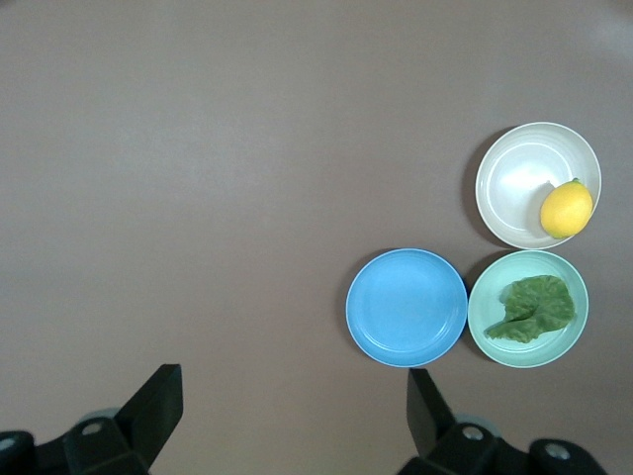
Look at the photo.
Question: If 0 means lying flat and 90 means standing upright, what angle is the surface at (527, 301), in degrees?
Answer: Approx. 3°.

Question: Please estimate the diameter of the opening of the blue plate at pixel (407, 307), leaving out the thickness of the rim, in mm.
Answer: Approx. 181mm.

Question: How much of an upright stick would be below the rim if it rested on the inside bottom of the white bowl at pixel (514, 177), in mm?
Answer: Approx. 20mm.

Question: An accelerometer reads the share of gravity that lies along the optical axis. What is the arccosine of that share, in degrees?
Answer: Approx. 6°.

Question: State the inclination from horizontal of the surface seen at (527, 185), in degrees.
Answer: Approx. 0°.

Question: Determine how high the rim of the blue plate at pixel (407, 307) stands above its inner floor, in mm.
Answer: Approx. 15mm.

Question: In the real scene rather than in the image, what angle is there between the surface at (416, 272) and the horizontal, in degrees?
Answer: Approx. 5°.

